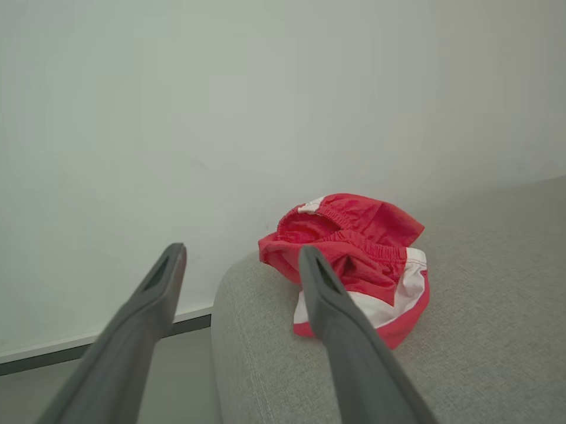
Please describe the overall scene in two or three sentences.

A crumpled red and white piece of fabric, which appears to be a garment, lies on a grey, textured surface with a rounded corner. A plain, pale wall stands behind it, with a dark strip along its base at the left. Two dark gripper fingers extend into view from the lower edge.

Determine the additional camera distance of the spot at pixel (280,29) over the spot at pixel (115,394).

50.5 cm

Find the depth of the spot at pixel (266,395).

23.3 cm

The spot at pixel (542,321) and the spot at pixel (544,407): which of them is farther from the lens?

the spot at pixel (542,321)

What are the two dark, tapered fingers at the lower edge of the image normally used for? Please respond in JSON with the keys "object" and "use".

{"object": "gripper fingers", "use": "grasping and holding objects"}

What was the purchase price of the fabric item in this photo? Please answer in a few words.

The photo cannot show that.

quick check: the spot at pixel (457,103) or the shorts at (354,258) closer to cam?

the shorts at (354,258)

